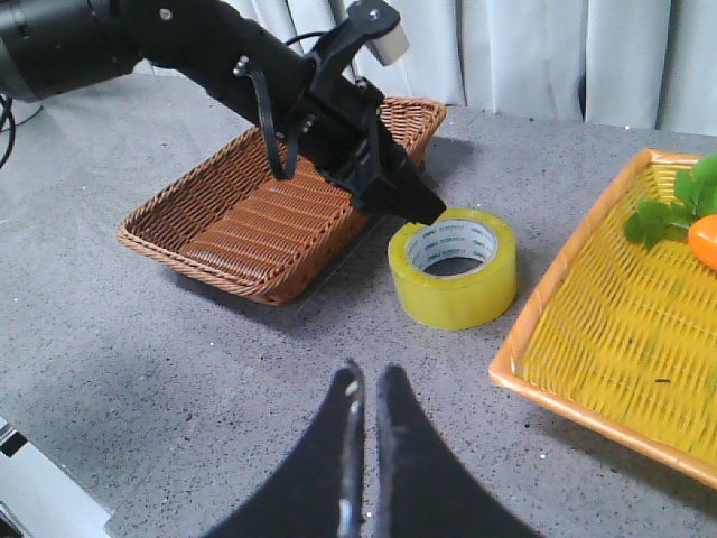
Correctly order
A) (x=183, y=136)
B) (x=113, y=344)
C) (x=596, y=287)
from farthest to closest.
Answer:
(x=183, y=136) > (x=113, y=344) > (x=596, y=287)

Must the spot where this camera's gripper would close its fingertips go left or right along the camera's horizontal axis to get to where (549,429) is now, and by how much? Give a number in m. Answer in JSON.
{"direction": "right", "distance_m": 0.130}

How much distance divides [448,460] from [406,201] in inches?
13.16

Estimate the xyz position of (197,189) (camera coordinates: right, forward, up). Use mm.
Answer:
(-197, 656, 80)

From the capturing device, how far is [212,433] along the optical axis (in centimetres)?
44.8

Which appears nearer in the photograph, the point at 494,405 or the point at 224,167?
the point at 494,405

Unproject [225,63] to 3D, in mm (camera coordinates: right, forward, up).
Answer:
(-81, 325, 114)

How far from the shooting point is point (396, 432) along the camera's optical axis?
0.085 metres

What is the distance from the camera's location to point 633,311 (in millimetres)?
432

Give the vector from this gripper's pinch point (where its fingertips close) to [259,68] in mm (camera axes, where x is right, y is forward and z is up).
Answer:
(-63, 213, 145)

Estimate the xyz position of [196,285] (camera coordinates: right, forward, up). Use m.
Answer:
(-0.182, 0.600, -0.030)

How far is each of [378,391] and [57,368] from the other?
1.811 ft

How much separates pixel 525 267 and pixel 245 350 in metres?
0.272

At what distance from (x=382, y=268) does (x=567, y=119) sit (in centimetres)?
32.1

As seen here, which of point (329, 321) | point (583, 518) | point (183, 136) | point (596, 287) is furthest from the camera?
point (183, 136)

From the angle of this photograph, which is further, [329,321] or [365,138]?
[329,321]

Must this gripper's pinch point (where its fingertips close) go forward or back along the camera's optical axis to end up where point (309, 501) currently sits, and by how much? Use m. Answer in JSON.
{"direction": "back", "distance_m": 0.049}

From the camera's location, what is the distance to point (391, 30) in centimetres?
35.6

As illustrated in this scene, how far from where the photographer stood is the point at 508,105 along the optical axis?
2.355 ft

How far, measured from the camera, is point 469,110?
2.493ft

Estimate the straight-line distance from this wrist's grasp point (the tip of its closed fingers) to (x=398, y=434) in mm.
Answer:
34

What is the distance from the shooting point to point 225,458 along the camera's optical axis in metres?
0.427

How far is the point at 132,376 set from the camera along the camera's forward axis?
518mm

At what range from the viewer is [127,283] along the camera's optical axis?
0.634 metres

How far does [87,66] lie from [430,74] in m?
0.548

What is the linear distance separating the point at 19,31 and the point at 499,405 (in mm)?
381
